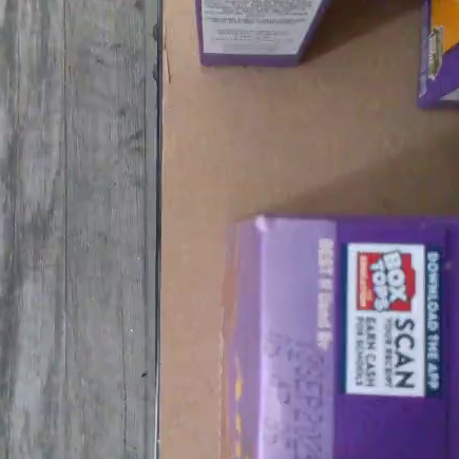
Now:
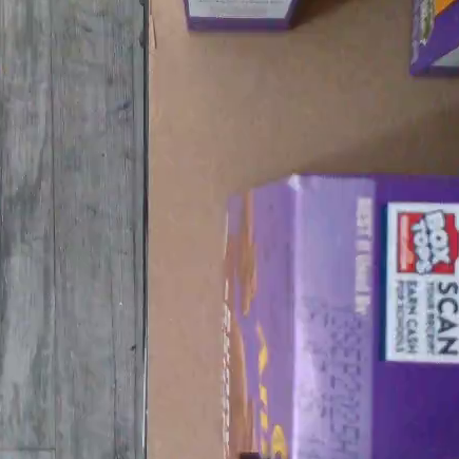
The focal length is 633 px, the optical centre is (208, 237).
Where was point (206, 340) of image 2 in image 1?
[218, 368]
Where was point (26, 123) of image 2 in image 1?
[40, 153]
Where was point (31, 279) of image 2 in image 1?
[43, 306]
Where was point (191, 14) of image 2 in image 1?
[205, 51]
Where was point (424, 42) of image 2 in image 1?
[432, 77]
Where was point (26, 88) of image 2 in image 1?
[40, 118]
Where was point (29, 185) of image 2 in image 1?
[41, 213]
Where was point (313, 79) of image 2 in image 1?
[324, 112]
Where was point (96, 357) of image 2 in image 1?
[107, 384]
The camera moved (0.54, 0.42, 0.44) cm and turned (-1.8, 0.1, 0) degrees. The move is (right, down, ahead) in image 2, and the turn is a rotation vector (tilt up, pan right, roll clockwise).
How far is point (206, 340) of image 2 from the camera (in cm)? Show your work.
Match in image 1: (218, 368)
Lens distortion: small
Without the rotation = (218, 368) rotated by (1.8, -0.1, 0) degrees = (217, 347)
Disparity in x = 217 - 206 = 11 px
Pixels from centre = 217 - 208 = 9 px
Depth = (focal length * move right - pixels from centre * move ahead) / disparity = (633 * 0.54 - 9 * 0.44) / 11 = (341.82 - 3.96) / 11 = 337.86 / 11 = 30.7 cm
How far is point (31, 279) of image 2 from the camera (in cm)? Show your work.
Match in image 1: (43, 306)
Lens distortion: small
Without the rotation = (43, 306) rotated by (1.8, -0.1, 0) degrees = (42, 286)
Disparity in x = 42 - 31 = 11 px
Pixels from centre = 42 - 208 = -166 px
Depth = (focal length * move right - pixels from centre * move ahead) / disparity = (633 * 0.54 - (-166) * 0.44) / 11 = (341.82 - (-73.04)) / 11 = 414.86 / 11 = 37.7 cm
